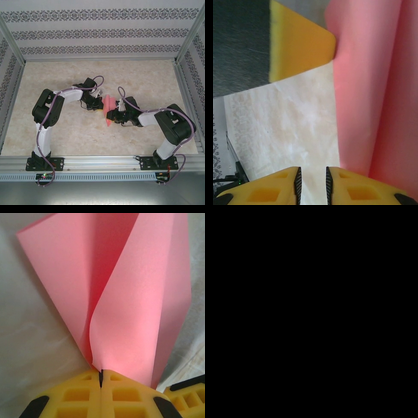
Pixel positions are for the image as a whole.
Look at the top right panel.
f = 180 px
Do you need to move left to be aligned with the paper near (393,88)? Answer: no
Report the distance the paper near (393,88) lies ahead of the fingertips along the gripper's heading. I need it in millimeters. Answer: 9
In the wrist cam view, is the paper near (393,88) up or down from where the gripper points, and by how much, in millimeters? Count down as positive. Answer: -45
